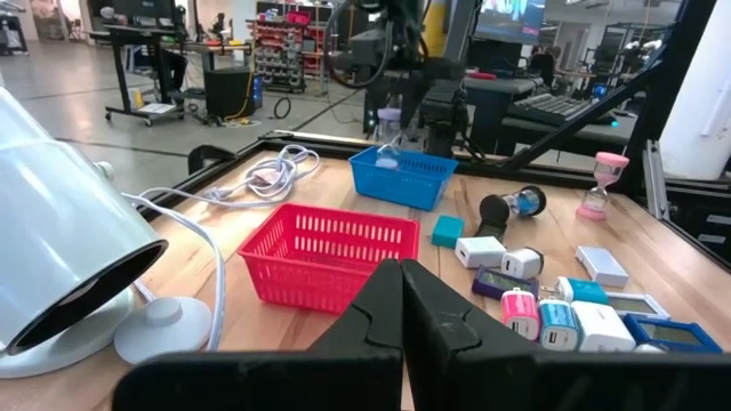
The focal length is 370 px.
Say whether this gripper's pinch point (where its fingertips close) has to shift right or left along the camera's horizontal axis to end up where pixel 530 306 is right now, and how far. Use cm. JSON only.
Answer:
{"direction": "right", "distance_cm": 12.9}

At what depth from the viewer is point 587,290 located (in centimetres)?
34.7

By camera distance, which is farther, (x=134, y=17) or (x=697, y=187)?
(x=134, y=17)

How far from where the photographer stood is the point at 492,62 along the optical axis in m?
1.219

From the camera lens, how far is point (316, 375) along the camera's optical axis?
36 millimetres

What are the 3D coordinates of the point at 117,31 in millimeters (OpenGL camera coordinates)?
(-2279, 1610, -3310)

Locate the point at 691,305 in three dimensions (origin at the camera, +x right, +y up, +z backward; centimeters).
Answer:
(34.4, -10.3, -39.0)

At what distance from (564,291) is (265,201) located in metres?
0.390

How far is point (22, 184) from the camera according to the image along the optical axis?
0.213 metres

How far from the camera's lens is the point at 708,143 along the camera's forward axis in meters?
3.451

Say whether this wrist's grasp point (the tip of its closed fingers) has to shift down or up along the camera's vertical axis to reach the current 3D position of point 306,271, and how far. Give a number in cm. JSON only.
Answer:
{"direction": "down", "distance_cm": 3.3}

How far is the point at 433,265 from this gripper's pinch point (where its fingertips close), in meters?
0.322

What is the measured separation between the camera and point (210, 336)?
263 millimetres

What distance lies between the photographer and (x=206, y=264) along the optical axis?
0.388m

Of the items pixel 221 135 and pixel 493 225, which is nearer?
pixel 493 225

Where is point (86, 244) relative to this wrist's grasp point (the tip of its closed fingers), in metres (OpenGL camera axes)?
(-0.179, -0.002, -0.110)

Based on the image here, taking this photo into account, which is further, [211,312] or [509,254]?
[509,254]

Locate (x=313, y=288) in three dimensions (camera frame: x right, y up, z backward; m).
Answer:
(-0.048, -0.068, -0.319)

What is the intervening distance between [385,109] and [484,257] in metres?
0.270

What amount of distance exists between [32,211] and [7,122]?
6.7 centimetres

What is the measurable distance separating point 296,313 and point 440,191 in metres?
0.299

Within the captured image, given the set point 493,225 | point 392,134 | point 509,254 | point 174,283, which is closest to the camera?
point 174,283

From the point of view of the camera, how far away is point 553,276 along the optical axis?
0.420m

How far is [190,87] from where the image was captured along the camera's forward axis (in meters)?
4.261

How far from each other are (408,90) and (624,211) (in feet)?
1.398

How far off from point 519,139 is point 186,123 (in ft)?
12.610

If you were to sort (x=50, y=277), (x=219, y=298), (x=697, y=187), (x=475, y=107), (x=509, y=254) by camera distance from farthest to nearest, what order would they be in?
(x=475, y=107), (x=697, y=187), (x=509, y=254), (x=219, y=298), (x=50, y=277)
